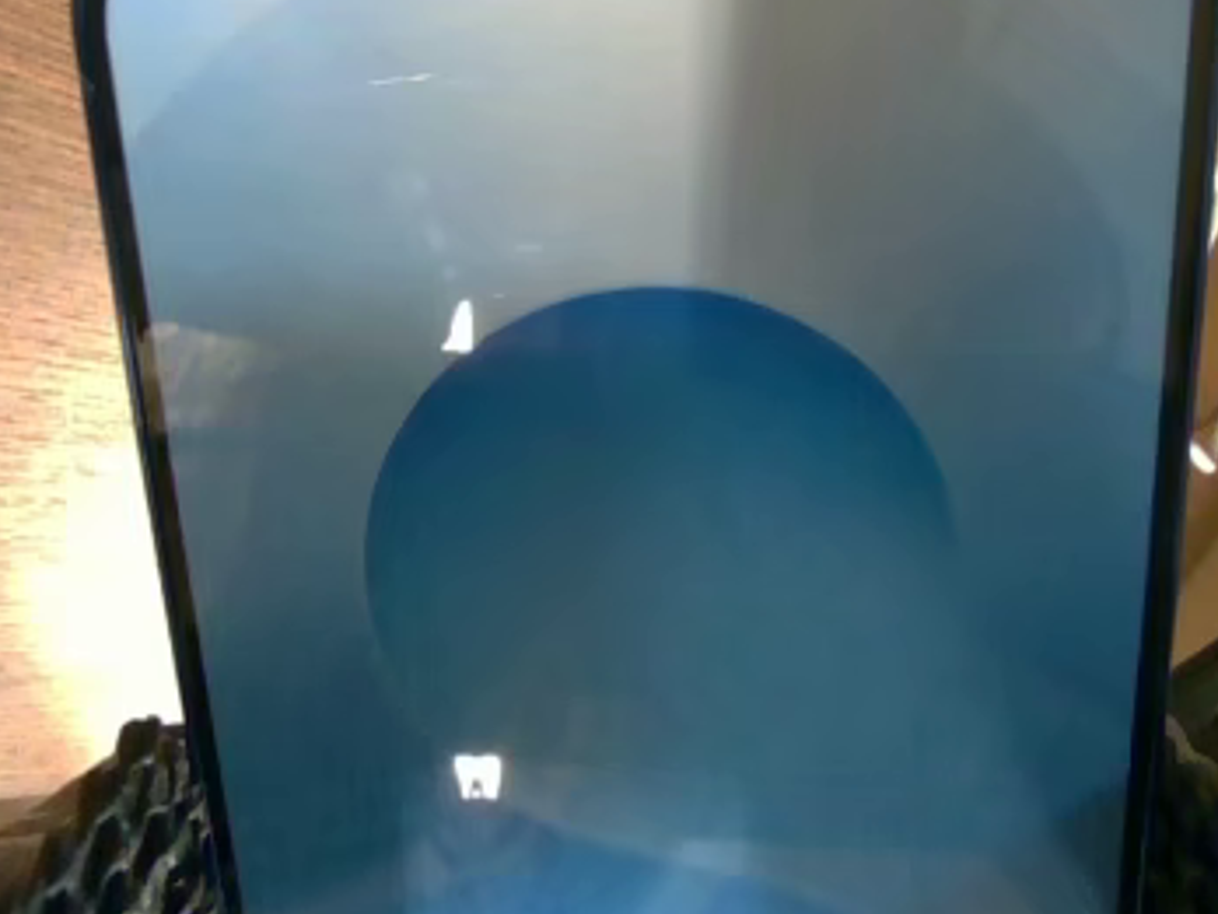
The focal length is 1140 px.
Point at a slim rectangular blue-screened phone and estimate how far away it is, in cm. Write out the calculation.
Position in the image: (656, 169)
Opposite edges: (145, 441), (1184, 423)
Apparent size = sqrt((1184 - 145)^2 + (441 - 423)^2) = 1039 px
Physical size ≈ 7.5 cm
Distance = focal length * physical size / apparent size = 1140 * 7.5 / 1039 = 8.2 cm
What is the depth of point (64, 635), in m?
0.295
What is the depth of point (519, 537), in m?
0.085
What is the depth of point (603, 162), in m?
0.078
